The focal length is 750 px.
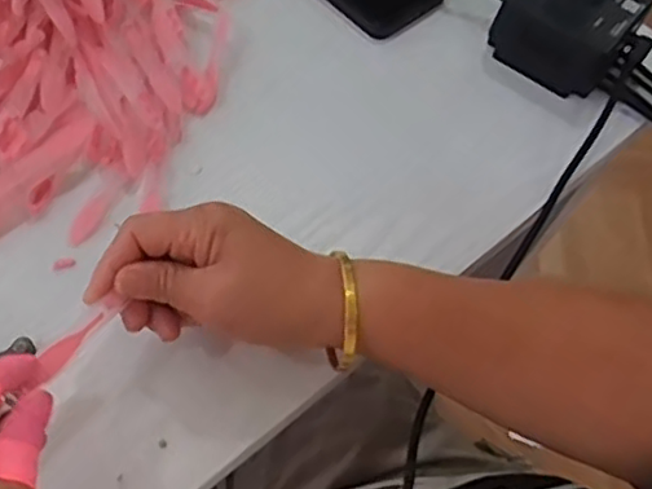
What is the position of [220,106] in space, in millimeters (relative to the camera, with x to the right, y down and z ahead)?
(-71, -93, 494)

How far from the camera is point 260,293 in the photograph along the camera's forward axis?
13.81 inches

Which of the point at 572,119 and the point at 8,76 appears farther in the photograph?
the point at 572,119

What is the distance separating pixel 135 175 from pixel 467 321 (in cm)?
21.6

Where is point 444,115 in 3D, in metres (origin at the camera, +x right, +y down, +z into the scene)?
(0.080, -0.089, 0.523)

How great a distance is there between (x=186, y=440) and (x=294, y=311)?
0.095 m

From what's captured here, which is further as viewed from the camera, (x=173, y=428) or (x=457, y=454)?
(x=457, y=454)

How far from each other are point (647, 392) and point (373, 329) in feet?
0.420

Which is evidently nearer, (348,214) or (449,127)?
(348,214)

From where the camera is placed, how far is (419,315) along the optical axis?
0.373 m

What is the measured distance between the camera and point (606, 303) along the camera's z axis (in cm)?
39.1

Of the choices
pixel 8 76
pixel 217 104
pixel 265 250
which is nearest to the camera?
pixel 265 250

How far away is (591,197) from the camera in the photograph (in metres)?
1.514

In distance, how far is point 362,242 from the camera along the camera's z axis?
45.7 cm

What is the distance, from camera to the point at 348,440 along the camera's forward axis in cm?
54.4

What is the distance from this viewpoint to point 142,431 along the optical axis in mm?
382

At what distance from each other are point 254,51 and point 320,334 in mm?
243

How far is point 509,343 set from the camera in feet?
1.216

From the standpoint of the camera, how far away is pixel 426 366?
0.382 meters

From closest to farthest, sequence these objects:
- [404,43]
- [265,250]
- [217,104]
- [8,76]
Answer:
[265,250] → [8,76] → [217,104] → [404,43]

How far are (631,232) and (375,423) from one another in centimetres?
113.2

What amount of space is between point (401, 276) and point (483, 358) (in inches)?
2.17

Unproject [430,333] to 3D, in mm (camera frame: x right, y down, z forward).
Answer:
(49, 43, 374)
